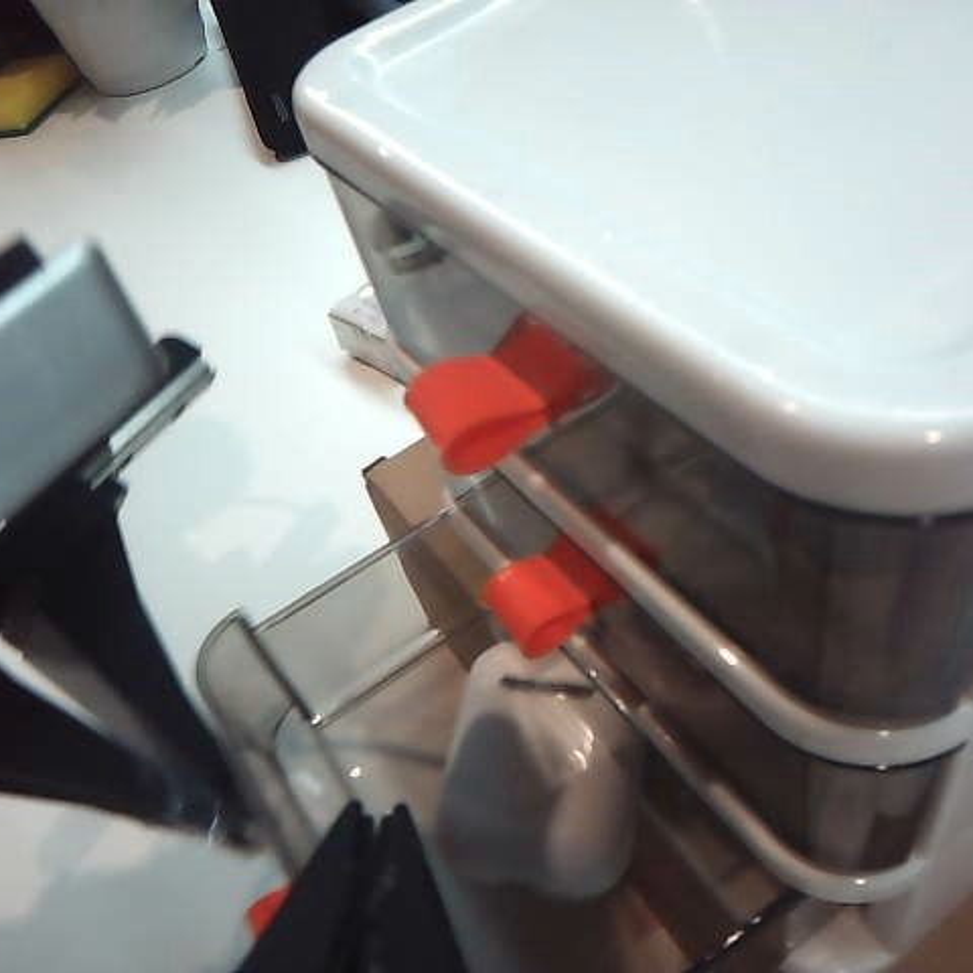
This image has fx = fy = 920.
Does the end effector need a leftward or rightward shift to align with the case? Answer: right
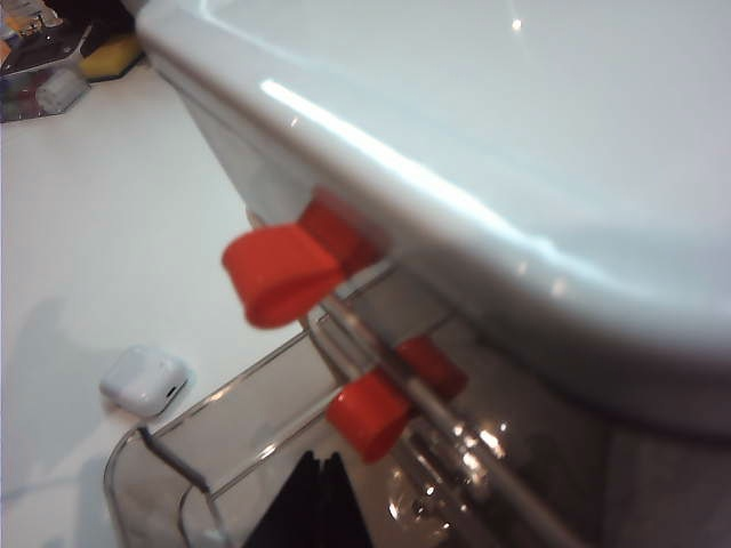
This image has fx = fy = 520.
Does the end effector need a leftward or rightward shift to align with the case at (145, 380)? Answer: left
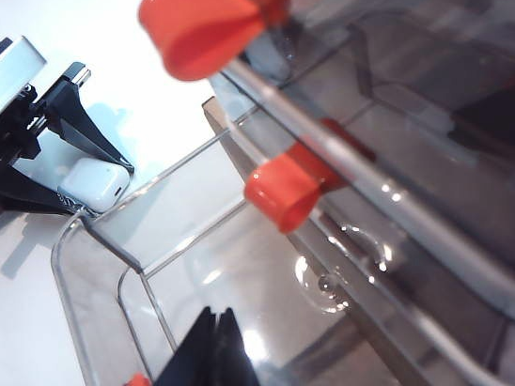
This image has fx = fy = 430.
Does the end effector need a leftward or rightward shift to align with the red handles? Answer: right
